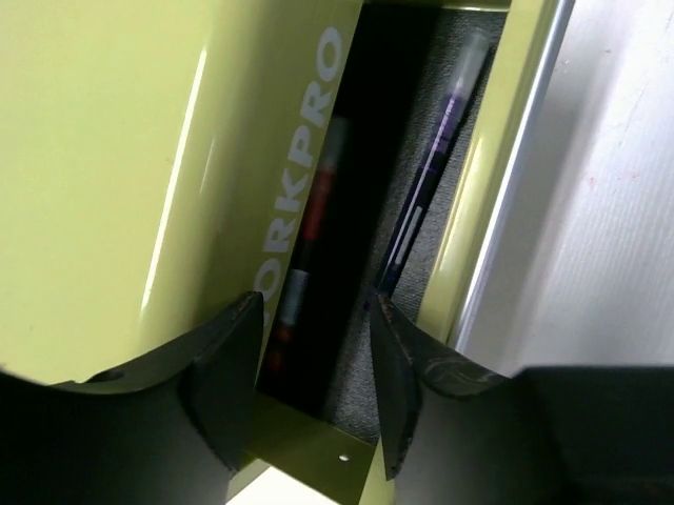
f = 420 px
Seen from the camera, the pulled-out drawer seen at <482, 210> lies at a depth of 143 millimetres.
The z-distance from the camera to the red pen seen at <314, 216> is 230 millimetres.
The range from the camera to pixel <502, 305> is 269 millimetres.
Pixel <254, 249> lies at roughly 145 millimetres from the camera.
Looking through the camera, pixel <197, 300> is about 128 millimetres away.
In the real scene, the red pen seen at <314, 216> and pixel <254, 249> are separated by 89 millimetres, point to point.
Between pixel <399, 299> and pixel <456, 334>, the greater distance from the camera belongs to pixel <399, 299>.
